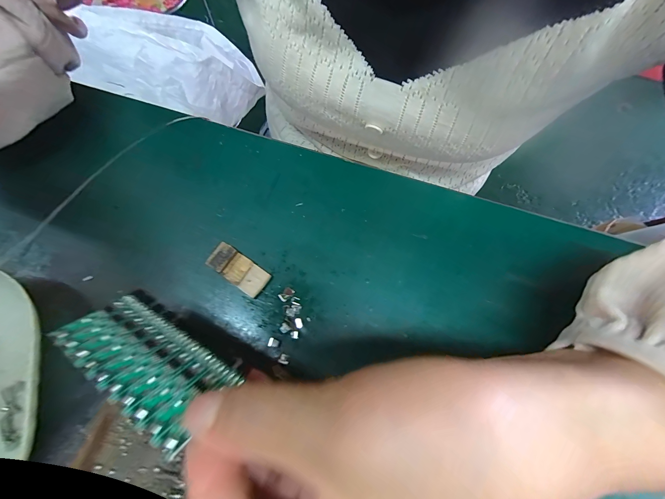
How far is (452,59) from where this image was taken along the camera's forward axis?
0.601ft

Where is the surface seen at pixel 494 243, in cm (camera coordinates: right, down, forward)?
(11.3, -0.4, 20.1)

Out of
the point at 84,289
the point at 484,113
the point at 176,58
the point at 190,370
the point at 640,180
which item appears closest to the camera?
the point at 190,370

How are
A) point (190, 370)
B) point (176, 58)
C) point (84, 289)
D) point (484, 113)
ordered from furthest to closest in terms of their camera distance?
point (176, 58) → point (484, 113) → point (84, 289) → point (190, 370)

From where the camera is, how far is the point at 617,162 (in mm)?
1135

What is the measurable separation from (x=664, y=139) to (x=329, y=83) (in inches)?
63.84

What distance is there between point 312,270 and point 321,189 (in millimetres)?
59

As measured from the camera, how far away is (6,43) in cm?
15.9

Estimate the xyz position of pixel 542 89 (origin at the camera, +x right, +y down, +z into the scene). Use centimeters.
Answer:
(13.0, -9.9, 17.9)

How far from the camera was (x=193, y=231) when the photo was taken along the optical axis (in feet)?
0.637

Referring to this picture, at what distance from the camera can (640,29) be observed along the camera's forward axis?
0.491ft

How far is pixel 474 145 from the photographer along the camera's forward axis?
0.732ft

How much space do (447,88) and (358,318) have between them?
0.539ft

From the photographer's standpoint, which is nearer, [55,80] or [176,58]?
[55,80]

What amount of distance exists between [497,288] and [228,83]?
1.935 feet

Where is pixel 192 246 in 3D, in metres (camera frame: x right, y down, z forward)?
(-0.092, -0.002, 0.192)

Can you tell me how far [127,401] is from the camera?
0.336 ft

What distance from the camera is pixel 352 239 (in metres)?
0.195

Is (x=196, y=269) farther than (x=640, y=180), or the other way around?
(x=640, y=180)

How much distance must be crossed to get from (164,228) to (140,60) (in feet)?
1.855

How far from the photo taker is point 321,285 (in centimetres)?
18.6

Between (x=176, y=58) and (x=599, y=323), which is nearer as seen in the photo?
(x=599, y=323)

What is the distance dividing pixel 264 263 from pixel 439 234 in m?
0.121
